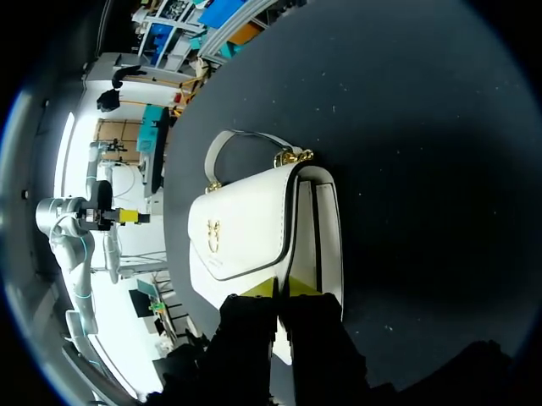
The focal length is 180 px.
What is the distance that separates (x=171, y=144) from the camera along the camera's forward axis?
57.9 centimetres

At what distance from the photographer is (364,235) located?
12.0 cm

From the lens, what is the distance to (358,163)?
4.83 inches

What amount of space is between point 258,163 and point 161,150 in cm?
131.7

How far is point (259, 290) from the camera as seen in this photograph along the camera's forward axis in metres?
0.092

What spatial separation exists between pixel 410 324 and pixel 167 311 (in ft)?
6.086

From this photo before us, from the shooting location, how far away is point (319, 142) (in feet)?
0.479

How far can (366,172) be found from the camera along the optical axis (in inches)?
4.67

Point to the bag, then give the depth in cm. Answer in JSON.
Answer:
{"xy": [246, 229], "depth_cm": 12.6}

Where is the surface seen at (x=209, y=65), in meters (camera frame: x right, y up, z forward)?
(-0.993, 2.021, 1.747)

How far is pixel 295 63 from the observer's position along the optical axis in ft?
0.525

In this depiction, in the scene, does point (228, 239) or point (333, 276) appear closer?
point (333, 276)

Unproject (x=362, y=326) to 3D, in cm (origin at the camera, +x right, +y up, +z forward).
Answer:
(6.8, -9.7, 11.5)

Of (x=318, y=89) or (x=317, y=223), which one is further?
(x=318, y=89)

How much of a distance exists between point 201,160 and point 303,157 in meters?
0.263

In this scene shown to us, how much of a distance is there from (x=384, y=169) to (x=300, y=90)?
4.76 inches

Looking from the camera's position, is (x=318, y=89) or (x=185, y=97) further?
(x=185, y=97)

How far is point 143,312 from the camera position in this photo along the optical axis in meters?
2.100
